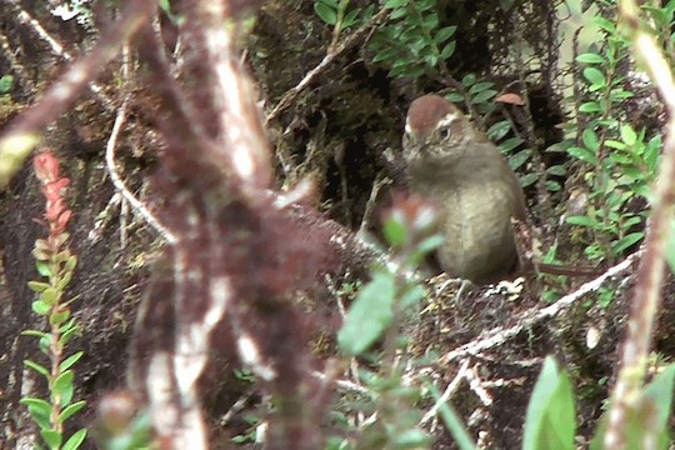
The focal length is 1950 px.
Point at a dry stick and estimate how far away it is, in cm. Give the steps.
Pixel: (531, 318)
Edge pixels: (439, 363), (636, 258)
Size in the image = √((636 − 439)² + (363 − 258)²) = 223 px
Actual size ≈ 8.6 cm
Distance = focal length × actual size / size in the image = 1950 × 8.6 / 223 = 75.2 cm
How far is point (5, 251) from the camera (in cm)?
85.0
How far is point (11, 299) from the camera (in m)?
0.82
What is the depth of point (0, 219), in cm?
87.9
